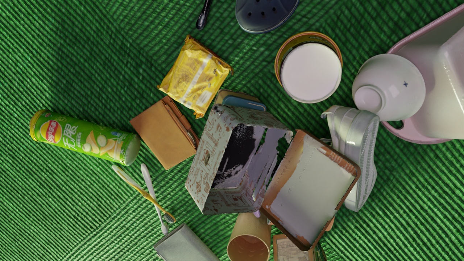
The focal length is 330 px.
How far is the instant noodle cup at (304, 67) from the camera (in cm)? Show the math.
Opposite edges: (308, 31), (308, 103)
True size across the view ≈ 12.0 cm
Size in pixels = 103 - 31 = 72 px
Depth = focal length · true size / size in pixels = 330 · 12.0 / 72 = 55.0 cm
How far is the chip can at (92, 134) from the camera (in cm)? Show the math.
Opposite edges: (29, 122), (139, 152)
True size across the view ≈ 23.8 cm
Size in pixels = √((139 - 29)² + (152 - 122)²) = 114 px
Depth = focal length · true size / size in pixels = 330 · 23.8 / 114 = 68.9 cm
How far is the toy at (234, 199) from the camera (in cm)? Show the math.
Opposite edges: (209, 195), (263, 200)
True size across the view ≈ 11.2 cm
Size in pixels = √((263 - 209)² + (200 - 195)²) = 54 px
Depth = focal length · true size / size in pixels = 330 · 11.2 / 54 = 68.4 cm
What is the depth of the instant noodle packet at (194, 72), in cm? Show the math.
Opposite edges: (212, 51), (177, 102)
True size across the view ≈ 11.7 cm
Size in pixels = √((212 - 177)² + (102 - 51)²) = 62 px
Depth = focal length · true size / size in pixels = 330 · 11.7 / 62 = 62.3 cm
